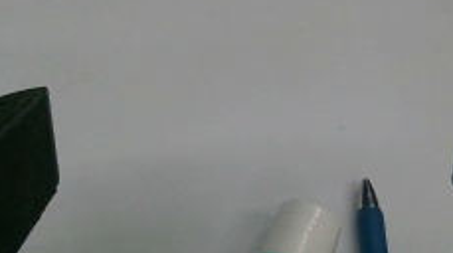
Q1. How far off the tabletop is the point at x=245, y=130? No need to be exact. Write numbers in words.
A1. Zero millimetres.

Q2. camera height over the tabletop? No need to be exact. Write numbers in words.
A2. One hundred seventy-one millimetres.

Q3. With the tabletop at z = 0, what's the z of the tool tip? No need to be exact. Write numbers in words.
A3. Eighty-six millimetres.

